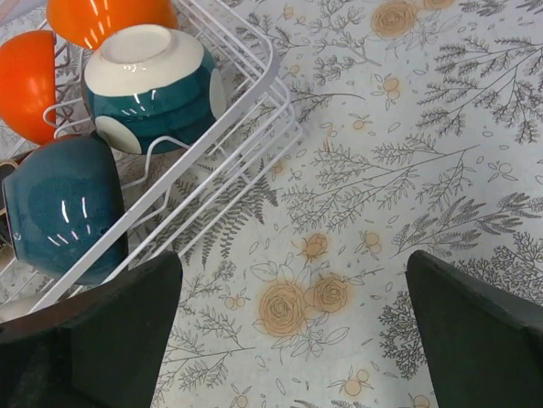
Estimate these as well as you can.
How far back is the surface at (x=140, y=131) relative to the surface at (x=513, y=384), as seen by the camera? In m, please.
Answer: 0.229
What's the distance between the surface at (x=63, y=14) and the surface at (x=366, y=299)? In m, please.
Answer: 0.352
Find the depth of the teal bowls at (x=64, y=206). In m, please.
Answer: 0.278
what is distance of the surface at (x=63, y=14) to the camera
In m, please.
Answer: 0.358
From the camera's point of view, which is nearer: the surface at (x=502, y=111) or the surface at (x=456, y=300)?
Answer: surface at (x=456, y=300)
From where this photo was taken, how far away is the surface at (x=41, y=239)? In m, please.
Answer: 0.278
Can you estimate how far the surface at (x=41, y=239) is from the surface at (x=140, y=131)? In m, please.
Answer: 0.101
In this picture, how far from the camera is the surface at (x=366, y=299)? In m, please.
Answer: 0.286
